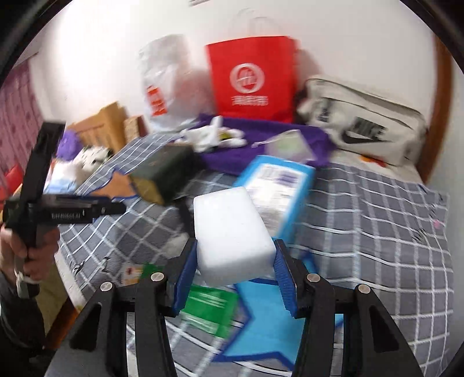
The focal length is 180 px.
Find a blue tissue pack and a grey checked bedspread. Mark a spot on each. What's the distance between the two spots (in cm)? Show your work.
Blue tissue pack: at (278, 186), depth ≈ 22.0 cm
Grey checked bedspread: at (376, 220), depth ≈ 21.9 cm
Offset across the image ≈ 17.9 cm
Depth offset = 22.0 − 21.9 = 0.1 cm
Total distance = √(offset across the image² + depth offset²) = √(17.9² + 0.1²) = 17.9 cm
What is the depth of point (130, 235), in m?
0.253
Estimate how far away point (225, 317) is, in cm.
16.0
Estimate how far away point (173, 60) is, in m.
0.364
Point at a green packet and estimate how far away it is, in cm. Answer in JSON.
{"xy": [208, 307], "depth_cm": 16.7}
